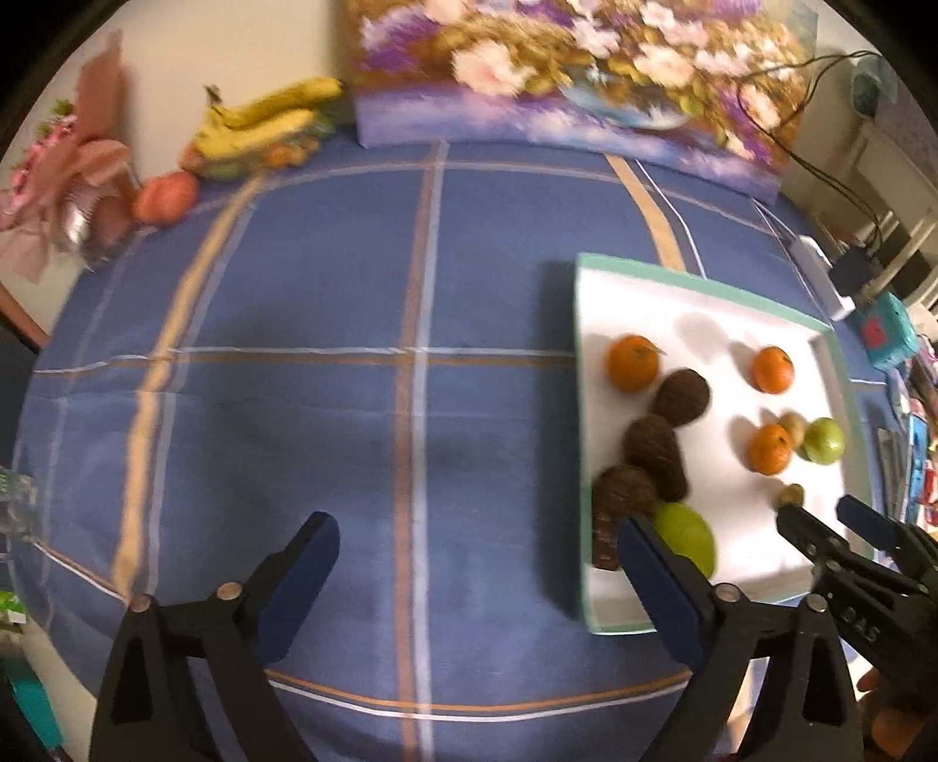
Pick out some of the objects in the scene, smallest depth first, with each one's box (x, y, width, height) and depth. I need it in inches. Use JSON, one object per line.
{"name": "green lime", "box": [652, 502, 64, 77], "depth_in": 6.0}
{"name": "white tray", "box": [576, 254, 295, 380], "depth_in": 9.4}

